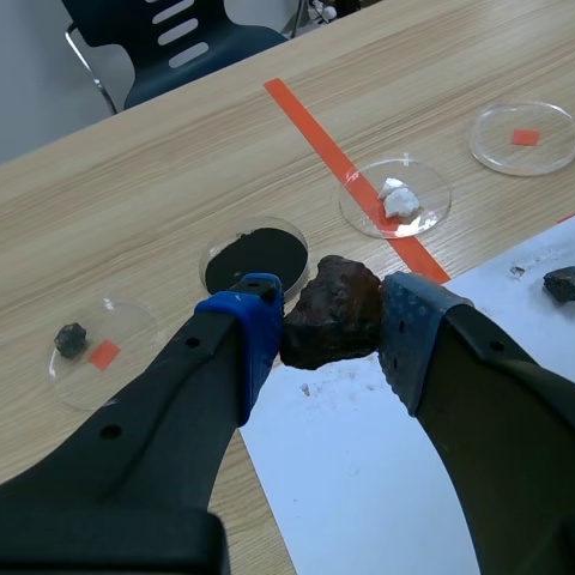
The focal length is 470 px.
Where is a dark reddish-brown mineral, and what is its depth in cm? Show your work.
Location: (331, 325)
Opposite edges: (327, 363), (343, 258)
Apparent span = √((343 - 327)² + (363 - 258)²) = 106 px
True span ≈ 3.5 cm
Distance from the camera = focal length · true span / apparent span = 470 · 3.5 / 106 = 15.5 cm
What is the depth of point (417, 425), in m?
0.293
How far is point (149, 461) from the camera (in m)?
0.075
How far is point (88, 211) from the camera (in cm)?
46.1
